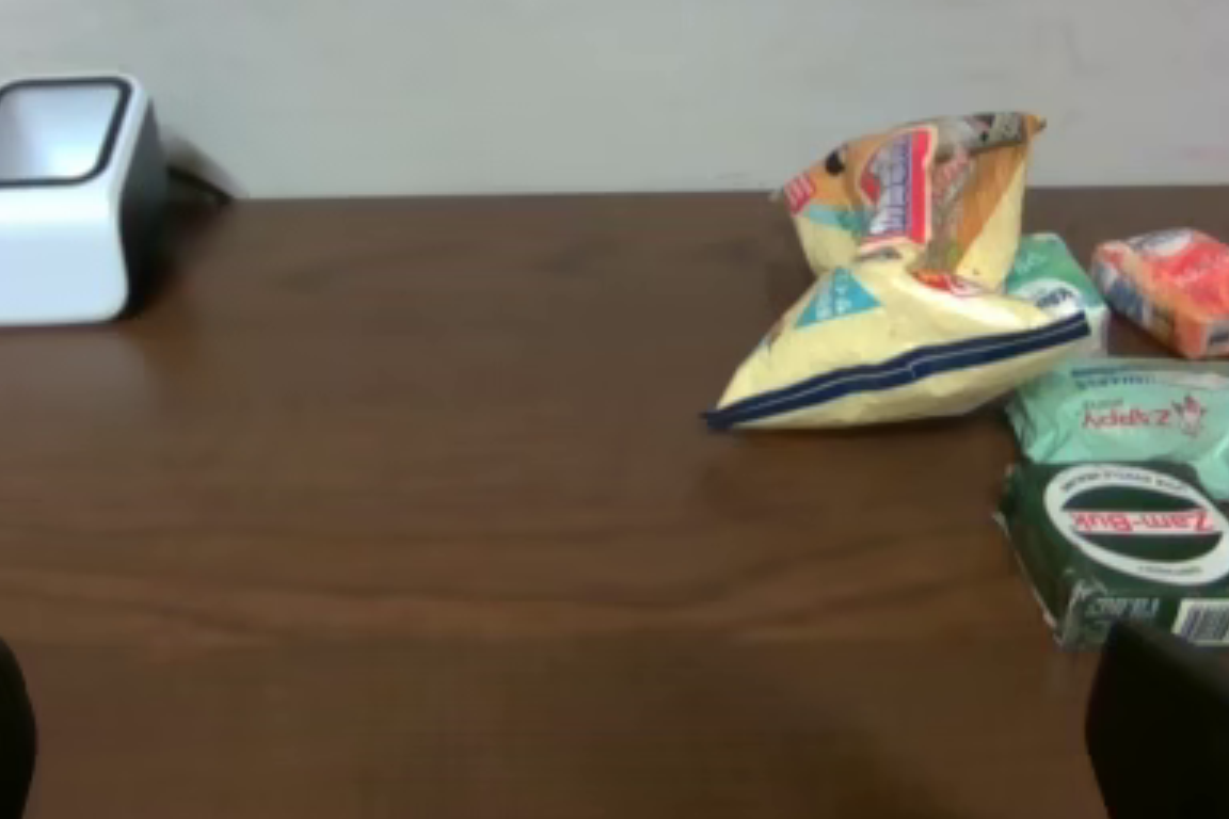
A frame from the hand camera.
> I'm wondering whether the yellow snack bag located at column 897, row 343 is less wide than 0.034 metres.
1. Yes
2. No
2. No
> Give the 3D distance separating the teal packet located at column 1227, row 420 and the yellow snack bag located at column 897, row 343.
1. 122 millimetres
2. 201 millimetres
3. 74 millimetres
1. 122 millimetres
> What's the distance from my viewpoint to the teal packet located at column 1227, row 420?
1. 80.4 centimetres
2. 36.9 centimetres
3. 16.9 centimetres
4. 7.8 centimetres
2. 36.9 centimetres
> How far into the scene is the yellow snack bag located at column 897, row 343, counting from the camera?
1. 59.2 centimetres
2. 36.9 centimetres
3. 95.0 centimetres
2. 36.9 centimetres
